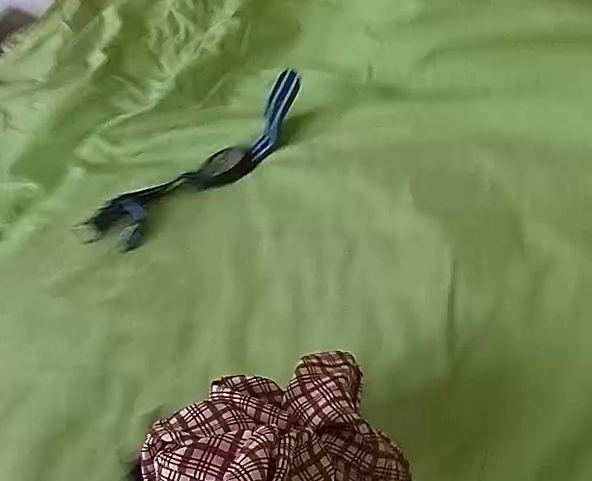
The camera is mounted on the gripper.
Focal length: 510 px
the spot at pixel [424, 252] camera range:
23.8 centimetres
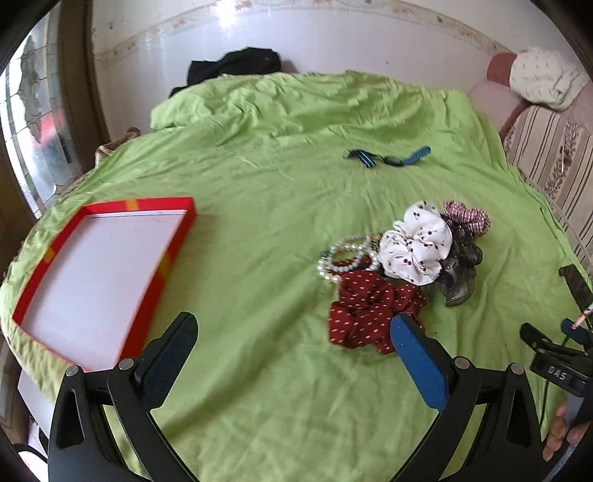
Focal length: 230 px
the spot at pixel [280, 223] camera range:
29.9 centimetres
